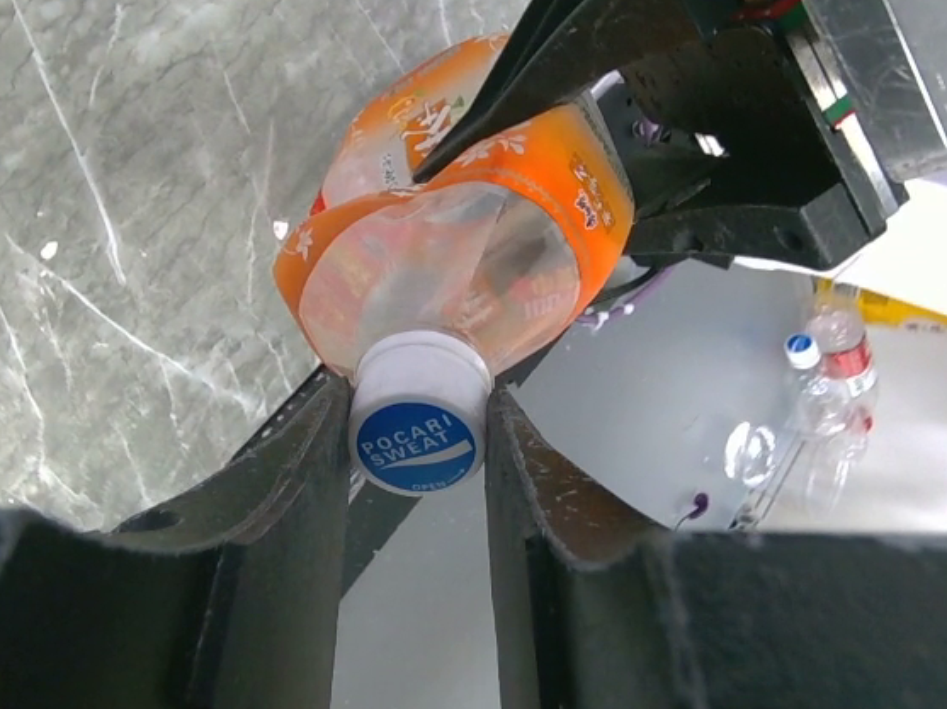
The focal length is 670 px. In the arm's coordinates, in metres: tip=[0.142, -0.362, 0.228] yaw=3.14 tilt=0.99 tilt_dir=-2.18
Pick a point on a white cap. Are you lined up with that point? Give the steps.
White cap: pixel (422, 381)
Going straight down, the gripper lands at: (425, 397)
Offset right in the image ~ -0.010 m
Offset up in the image ~ 0.007 m
Image right, in the arm's axes = (cos(yaw), sin(yaw)) = (cos(3.14), sin(3.14)) = (-1.000, 0.002)
Image up, in the arm's axes = (-sin(yaw), cos(yaw)) = (-0.002, -1.000)
Move = offset right * image right + offset up * image up = -0.010 * (-1.000, 0.002) + 0.007 * (-0.002, -1.000) = (0.010, -0.007) m
Target = tip + move = (0.142, -0.362) + (0.010, -0.007) = (0.152, -0.369) m
Distance to move = sqrt(0.010**2 + (-0.007)**2) = 0.012 m
Lined up (within 0.02 m)? 0.012 < 0.02, so yes
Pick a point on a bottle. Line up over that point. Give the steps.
Bottle: pixel (422, 289)
Going straight down, the gripper lands at: (425, 397)
Offset right in the image ~ 0.010 m
Offset up in the image ~ 0.023 m
Image right, in the arm's axes = (cos(yaw), sin(yaw)) = (cos(3.14), sin(3.14)) = (-1.000, 0.002)
Image up, in the arm's axes = (-sin(yaw), cos(yaw)) = (-0.002, -1.000)
Move = offset right * image right + offset up * image up = 0.010 * (-1.000, 0.002) + 0.023 * (-0.002, -1.000) = (-0.010, -0.023) m
Target = tip + move = (0.142, -0.362) + (-0.010, -0.023) = (0.132, -0.385) m
Distance to move = sqrt((-0.010)**2 + (-0.023)**2) = 0.025 m
Lined up before the move (within 0.02 m)? 0.025 >= 0.02, so no
